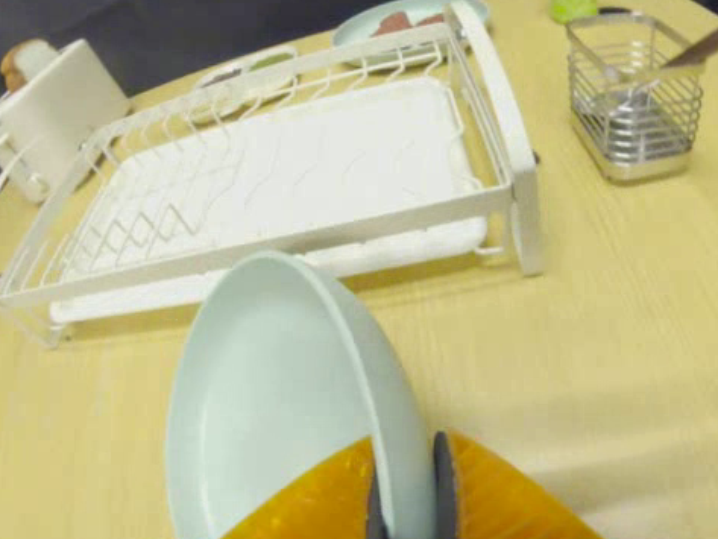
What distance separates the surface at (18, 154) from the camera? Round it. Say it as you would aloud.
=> forty-seven centimetres
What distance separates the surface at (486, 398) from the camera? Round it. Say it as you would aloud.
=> twenty-three centimetres
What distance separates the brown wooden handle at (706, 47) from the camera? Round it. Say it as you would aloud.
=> nineteen centimetres
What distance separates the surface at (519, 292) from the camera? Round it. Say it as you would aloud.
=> twenty-seven centimetres
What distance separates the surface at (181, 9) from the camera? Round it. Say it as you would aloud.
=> sixty-eight centimetres
